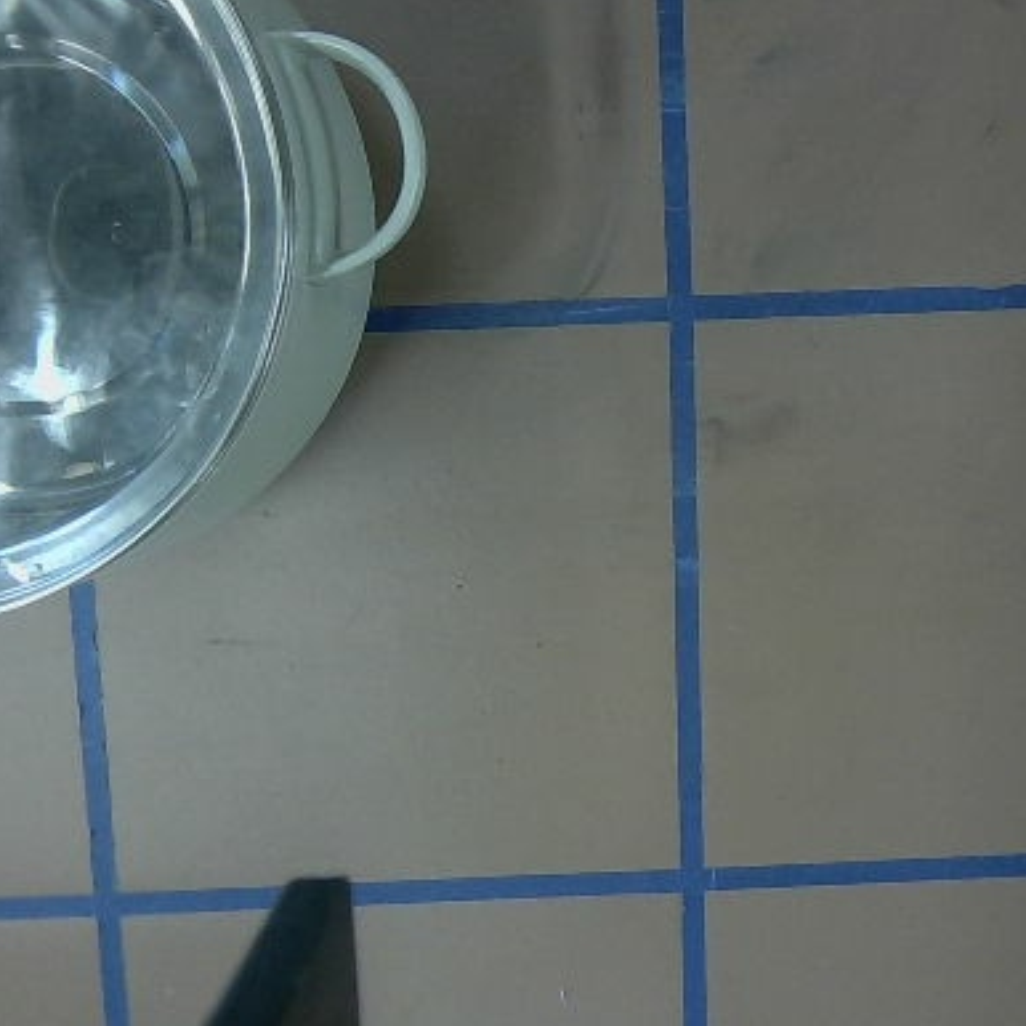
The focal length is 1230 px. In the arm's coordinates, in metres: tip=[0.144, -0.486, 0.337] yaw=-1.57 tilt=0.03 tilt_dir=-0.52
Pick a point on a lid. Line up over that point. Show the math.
Lid: pixel (11, 256)
Spot straight below the gripper: (649, 529)
Offset right in the image ≈ -0.196 m
Offset up in the image ≈ 0.103 m
Image right, in the arm's axes = (cos(yaw), sin(yaw)) = (cos(-1.57), sin(-1.57)) = (0.001, -1.000)
Image up, in the arm's axes = (-sin(yaw), cos(yaw)) = (1.000, 0.001)
Move = offset right × image right + offset up × image up = -0.196 × (0.001, -1.000) + 0.103 × (1.000, 0.001) = (0.103, 0.196) m
New position = tip + move = (0.144, -0.486) + (0.103, 0.196) = (0.247, -0.290) m
Distance to move = √(0.103² + 0.196²) = 0.221 m
Lined up already (within 0.02 m)? 0.221 ≥ 0.02, so no
